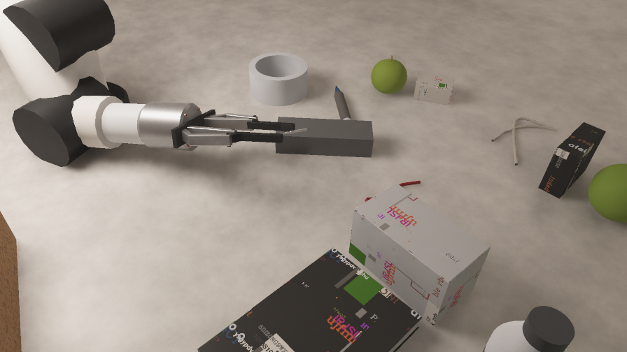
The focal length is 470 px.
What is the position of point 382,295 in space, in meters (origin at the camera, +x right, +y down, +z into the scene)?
(0.070, 0.122, 0.484)

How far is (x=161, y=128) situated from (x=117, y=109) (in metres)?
0.077

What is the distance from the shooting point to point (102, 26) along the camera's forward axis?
647 mm

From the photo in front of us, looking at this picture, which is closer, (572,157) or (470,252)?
(470,252)

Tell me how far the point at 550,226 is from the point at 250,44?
25.39 inches

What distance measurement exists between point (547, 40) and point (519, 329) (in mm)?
852

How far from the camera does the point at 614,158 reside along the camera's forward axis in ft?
2.305

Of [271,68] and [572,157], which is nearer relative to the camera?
[572,157]

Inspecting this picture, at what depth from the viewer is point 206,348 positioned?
43.4 cm

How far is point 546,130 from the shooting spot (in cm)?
75.1

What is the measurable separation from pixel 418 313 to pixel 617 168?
32.4cm

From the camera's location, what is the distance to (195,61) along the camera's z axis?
2.925 ft

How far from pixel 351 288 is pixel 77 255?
0.310 meters

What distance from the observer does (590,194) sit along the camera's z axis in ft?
1.956

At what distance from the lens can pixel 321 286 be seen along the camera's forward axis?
0.490m

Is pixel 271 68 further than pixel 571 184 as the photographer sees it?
Yes

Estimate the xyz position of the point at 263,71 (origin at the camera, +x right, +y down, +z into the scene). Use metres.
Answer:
(-0.087, -0.182, 0.823)

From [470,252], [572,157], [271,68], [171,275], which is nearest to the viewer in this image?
[470,252]

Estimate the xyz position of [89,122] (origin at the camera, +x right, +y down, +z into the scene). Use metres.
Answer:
(-0.290, -0.069, 0.614)

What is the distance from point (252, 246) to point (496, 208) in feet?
1.037

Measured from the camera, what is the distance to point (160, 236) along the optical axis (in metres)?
0.561

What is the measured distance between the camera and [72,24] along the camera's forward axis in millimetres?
607

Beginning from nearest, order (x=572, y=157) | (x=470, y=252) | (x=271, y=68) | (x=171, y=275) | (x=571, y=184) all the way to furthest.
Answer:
(x=470, y=252) → (x=171, y=275) → (x=572, y=157) → (x=571, y=184) → (x=271, y=68)
